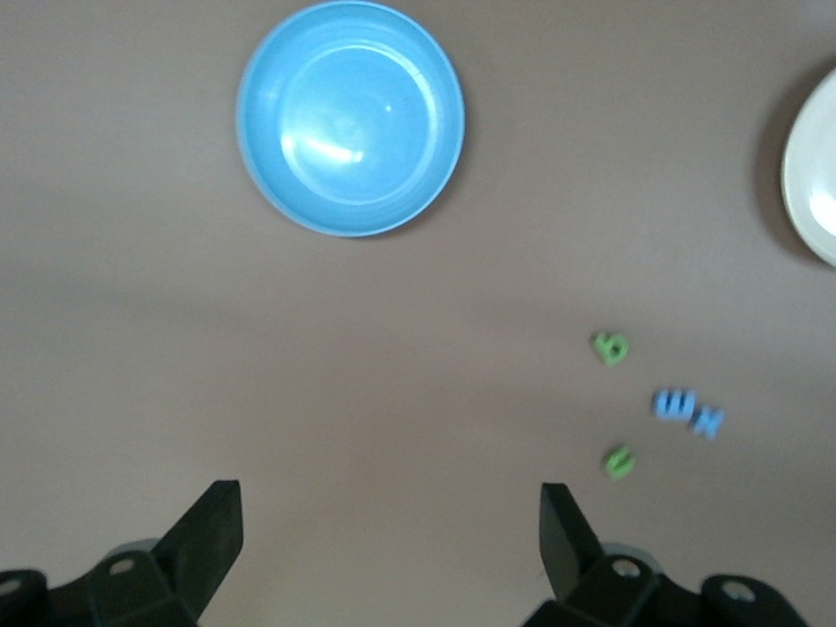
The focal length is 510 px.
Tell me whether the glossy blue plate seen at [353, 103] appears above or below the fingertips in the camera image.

Above.

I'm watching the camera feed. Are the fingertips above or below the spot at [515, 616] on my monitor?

Above.

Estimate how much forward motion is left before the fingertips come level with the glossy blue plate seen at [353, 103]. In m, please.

0.317m.

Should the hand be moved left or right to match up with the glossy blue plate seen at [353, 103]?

Left.

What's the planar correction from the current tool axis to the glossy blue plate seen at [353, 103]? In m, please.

0.053m to the left, then 0.232m up.

